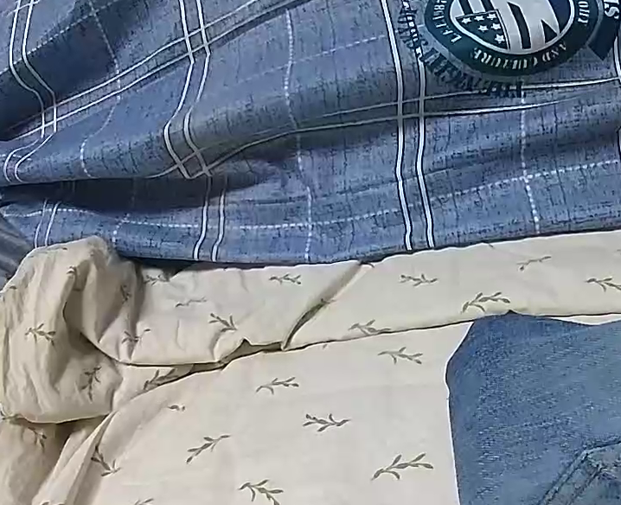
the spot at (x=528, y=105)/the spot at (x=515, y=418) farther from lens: the spot at (x=528, y=105)
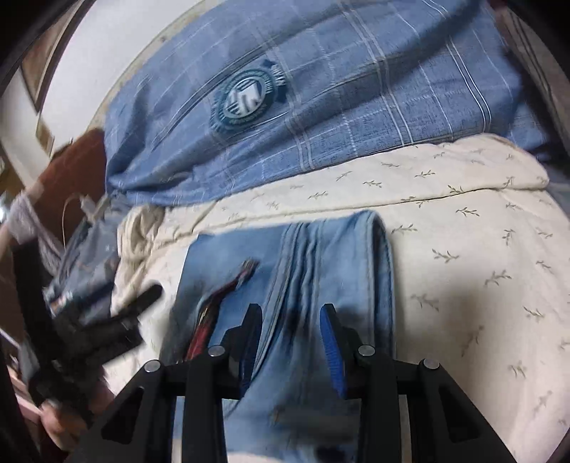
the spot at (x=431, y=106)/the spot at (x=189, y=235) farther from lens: the spot at (x=189, y=235)
